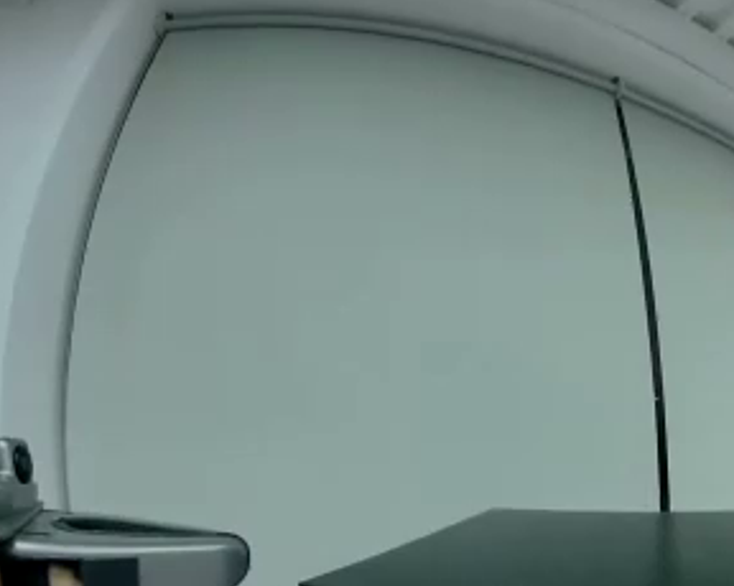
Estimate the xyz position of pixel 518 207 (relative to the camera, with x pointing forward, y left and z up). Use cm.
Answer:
(119.1, -45.9, 28.9)

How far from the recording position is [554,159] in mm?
1279

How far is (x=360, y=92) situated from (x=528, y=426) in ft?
3.894

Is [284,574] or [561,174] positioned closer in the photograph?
[284,574]

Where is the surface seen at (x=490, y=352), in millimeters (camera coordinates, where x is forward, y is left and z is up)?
(1018, -332, -156)

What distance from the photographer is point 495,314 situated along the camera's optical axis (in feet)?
3.473

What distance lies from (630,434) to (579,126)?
117.8 centimetres

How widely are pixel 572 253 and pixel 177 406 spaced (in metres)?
1.208

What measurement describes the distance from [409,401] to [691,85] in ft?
6.150

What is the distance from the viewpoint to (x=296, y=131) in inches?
49.43

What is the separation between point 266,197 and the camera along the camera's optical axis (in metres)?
1.168

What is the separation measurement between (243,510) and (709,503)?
4.922 ft

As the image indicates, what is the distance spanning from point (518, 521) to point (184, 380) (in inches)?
34.37

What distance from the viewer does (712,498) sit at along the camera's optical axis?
84.0 cm

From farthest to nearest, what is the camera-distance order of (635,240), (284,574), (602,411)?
(635,240), (602,411), (284,574)

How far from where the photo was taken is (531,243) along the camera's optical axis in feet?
3.764

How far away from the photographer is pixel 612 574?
0.190 m

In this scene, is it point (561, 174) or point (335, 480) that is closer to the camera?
point (335, 480)

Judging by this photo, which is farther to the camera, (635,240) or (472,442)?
(635,240)

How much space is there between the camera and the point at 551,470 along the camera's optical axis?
0.897 meters

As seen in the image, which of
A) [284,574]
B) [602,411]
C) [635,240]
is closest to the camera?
[284,574]

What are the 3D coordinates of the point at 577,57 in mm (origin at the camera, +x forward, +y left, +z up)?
(1429, -771, 1046)

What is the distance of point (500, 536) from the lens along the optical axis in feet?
1.135
